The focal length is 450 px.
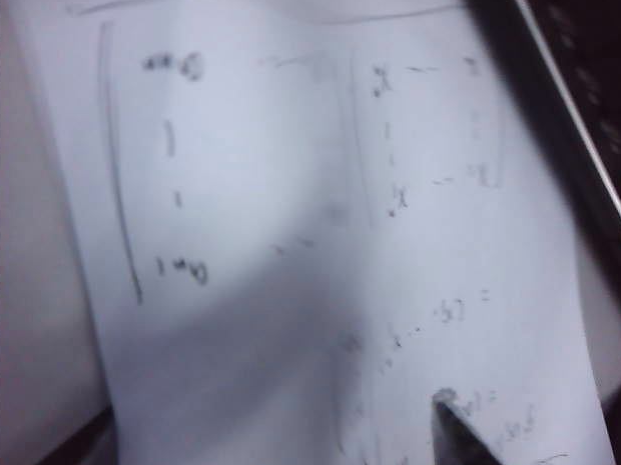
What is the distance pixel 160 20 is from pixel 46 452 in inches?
2.95

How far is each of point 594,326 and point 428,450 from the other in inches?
3.61

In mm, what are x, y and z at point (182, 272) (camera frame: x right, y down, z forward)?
(-24, 8, 87)

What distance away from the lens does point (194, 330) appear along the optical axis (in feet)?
0.294

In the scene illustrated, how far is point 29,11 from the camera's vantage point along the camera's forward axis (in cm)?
6.7

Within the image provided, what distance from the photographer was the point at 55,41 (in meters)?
0.069

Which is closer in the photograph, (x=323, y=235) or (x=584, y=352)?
(x=323, y=235)

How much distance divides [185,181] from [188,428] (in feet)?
0.162

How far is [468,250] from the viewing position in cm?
12.9

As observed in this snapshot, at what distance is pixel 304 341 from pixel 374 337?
0.068ft

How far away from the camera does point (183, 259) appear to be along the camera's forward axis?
8.6cm

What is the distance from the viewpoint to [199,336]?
9.0cm

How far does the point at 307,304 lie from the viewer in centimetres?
10.3

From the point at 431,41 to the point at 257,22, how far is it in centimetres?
4.6

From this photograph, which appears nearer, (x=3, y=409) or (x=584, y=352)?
(x=3, y=409)

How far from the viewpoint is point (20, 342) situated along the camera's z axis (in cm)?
7.2

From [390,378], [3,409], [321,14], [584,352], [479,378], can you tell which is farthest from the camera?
[584,352]

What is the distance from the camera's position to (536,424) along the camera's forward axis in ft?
0.531

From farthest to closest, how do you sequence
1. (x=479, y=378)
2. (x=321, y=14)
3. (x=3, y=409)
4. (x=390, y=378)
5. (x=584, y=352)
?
1. (x=584, y=352)
2. (x=479, y=378)
3. (x=390, y=378)
4. (x=321, y=14)
5. (x=3, y=409)

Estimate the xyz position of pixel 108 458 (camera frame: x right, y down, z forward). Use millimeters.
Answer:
(-38, 43, 88)

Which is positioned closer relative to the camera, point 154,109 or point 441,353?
point 154,109

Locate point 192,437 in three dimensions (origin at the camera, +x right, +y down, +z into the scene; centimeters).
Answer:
(-2.4, 4.1, 9.3)
